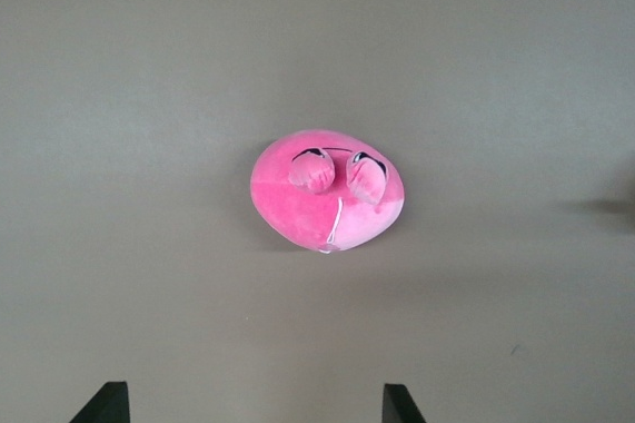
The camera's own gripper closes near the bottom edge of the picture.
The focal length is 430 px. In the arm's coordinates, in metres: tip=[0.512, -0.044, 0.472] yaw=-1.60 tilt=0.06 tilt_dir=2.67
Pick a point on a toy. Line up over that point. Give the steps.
Toy: at (325, 188)
Where the gripper would land: (283, 243)
Gap right in the picture ≈ 0.050 m
Gap up in the picture ≈ 0.080 m
Picture right, in the arm's axes = (cos(yaw), sin(yaw)) = (cos(-1.60), sin(-1.60)) = (-0.029, -1.000)
Picture up, in the arm's axes = (-sin(yaw), cos(yaw)) = (1.000, -0.029)
Move = gap right * picture right + gap up * picture up = 0.050 * (-0.029, -1.000) + 0.080 * (1.000, -0.029) = (0.079, -0.052) m
New position = tip + move = (0.512, -0.044) + (0.079, -0.052) = (0.591, -0.096) m
Length of the move = sqrt(0.079^2 + (-0.052)^2) = 0.095 m
Already lined up (within 0.02 m)? 0.095 >= 0.02, so no
